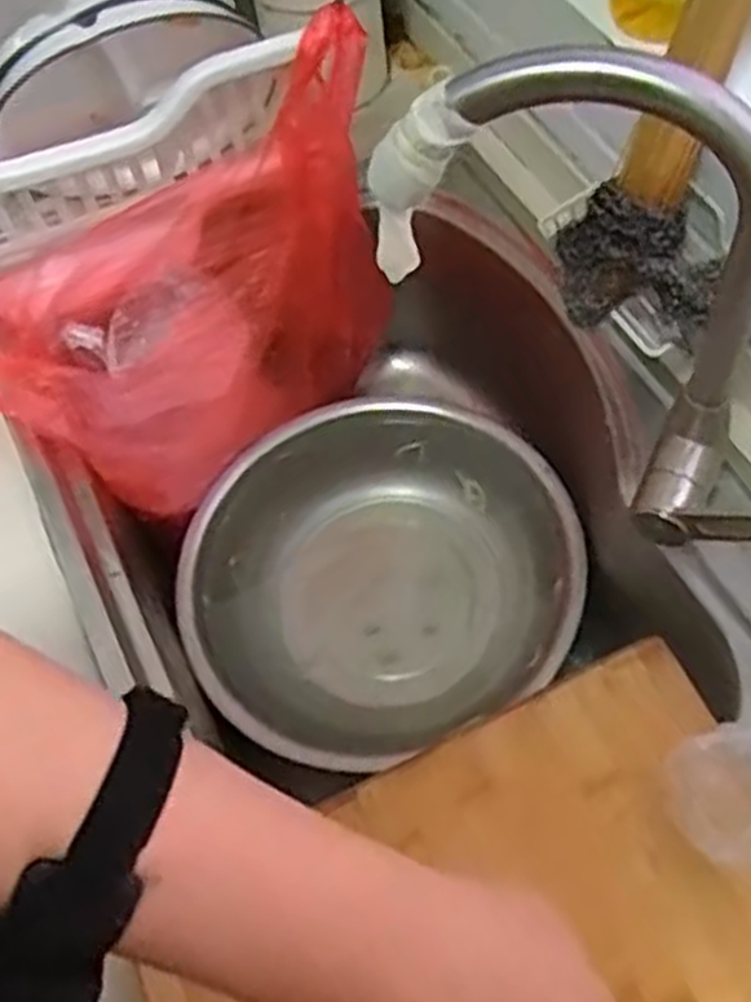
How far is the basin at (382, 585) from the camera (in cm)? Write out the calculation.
Endpoints: (174, 585), (587, 585)
Actual size ~ 34.3 cm
Apparent size = 587 - 174 = 413 px
Focal length ~ 1000 px
Depth = focal length * actual size / apparent size = 1000 * 34.3 / 413 = 83.1 cm
